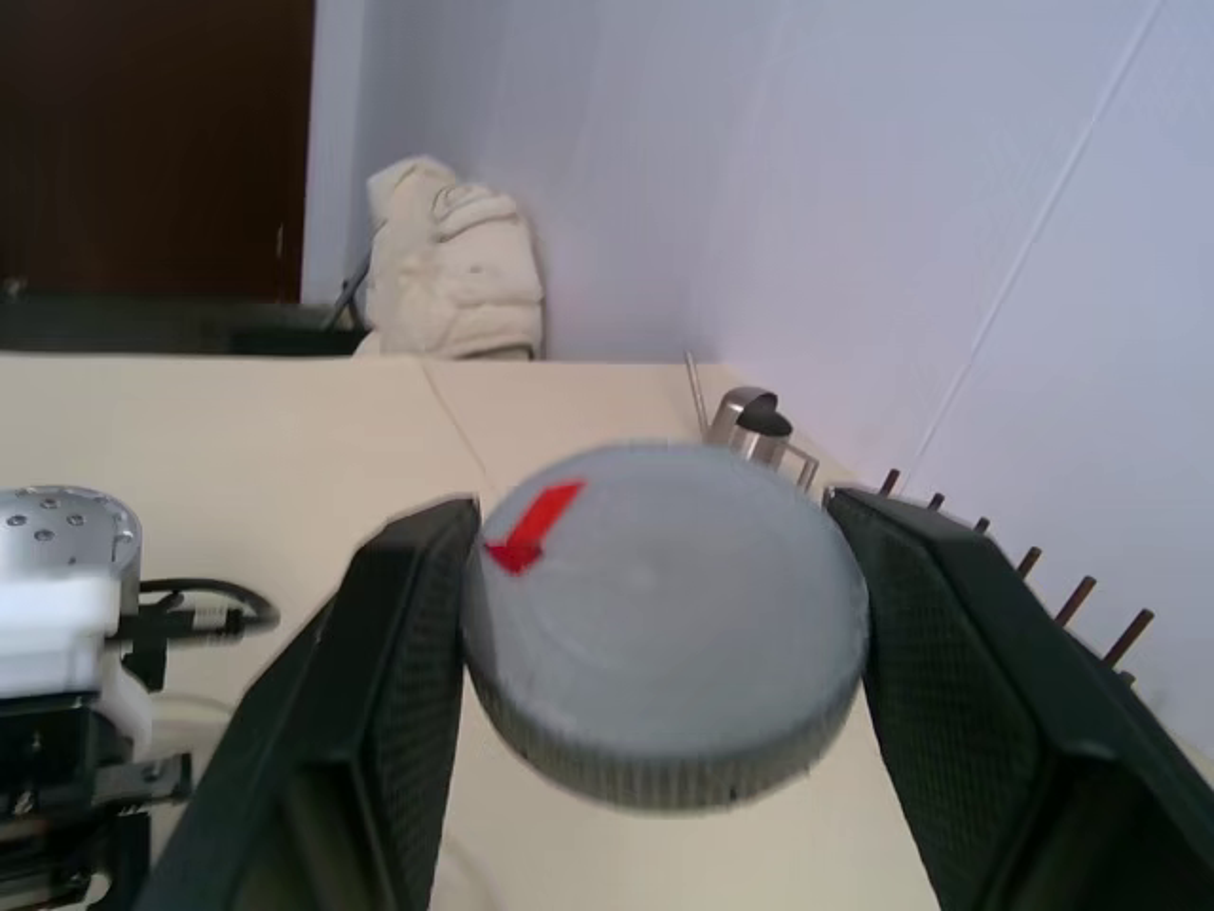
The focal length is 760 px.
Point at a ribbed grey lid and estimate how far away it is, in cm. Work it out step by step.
Position in the image: (672, 659)
Edge pixels: (463, 626), (865, 626)
Size in the image = 865 - 463 = 402 px
True size: about 4.5 cm
Depth = focal length * true size / size in the image = 760 * 4.5 / 402 = 8.5 cm
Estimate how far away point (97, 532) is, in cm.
27.6
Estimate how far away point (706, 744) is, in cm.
7.3
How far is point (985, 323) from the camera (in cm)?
66.9
